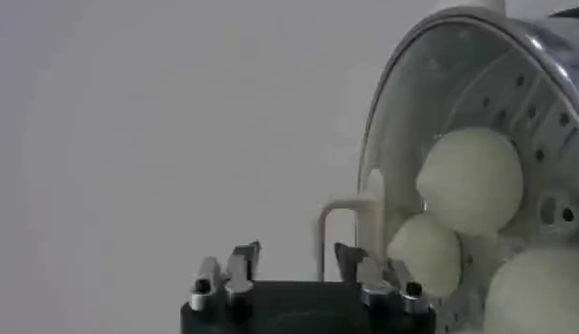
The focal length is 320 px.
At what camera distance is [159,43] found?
20.03 inches

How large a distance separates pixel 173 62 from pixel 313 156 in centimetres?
27.0

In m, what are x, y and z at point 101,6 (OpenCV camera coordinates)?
(-0.297, -0.254, 0.503)

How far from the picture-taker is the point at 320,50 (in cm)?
51.4

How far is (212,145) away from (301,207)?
179mm

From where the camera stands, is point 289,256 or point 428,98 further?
point 289,256

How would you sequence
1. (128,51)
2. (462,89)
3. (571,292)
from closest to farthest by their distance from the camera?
(571,292), (462,89), (128,51)

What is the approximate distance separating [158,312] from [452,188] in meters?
0.515

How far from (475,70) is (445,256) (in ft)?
0.483

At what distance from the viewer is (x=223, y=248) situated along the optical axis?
1.755ft

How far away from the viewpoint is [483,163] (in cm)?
22.3

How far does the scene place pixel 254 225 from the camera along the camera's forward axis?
53.4 centimetres

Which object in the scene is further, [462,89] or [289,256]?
[289,256]

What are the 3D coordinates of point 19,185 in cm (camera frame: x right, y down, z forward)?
(-44.5, 3.0, 51.8)

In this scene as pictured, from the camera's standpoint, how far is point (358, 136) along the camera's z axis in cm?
52.5

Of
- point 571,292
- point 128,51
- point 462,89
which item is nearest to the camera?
point 571,292

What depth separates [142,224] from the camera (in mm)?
529

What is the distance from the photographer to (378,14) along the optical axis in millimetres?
512

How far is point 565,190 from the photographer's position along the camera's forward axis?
17.3 cm

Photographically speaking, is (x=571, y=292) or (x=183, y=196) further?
(x=183, y=196)

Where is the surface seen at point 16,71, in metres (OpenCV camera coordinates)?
(-0.438, -0.152, 0.505)

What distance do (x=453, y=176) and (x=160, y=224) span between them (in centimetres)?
45.5

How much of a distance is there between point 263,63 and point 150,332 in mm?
492
